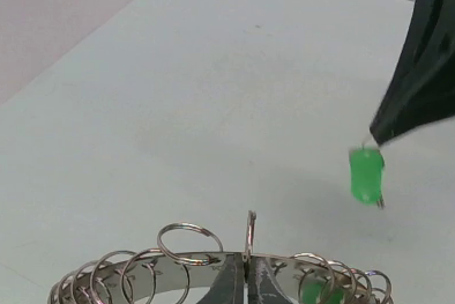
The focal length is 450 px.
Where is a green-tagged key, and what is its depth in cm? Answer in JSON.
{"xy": [366, 161], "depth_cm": 31.5}
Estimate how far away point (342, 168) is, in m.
0.539
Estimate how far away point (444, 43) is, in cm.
24.5
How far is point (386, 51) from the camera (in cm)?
65.7
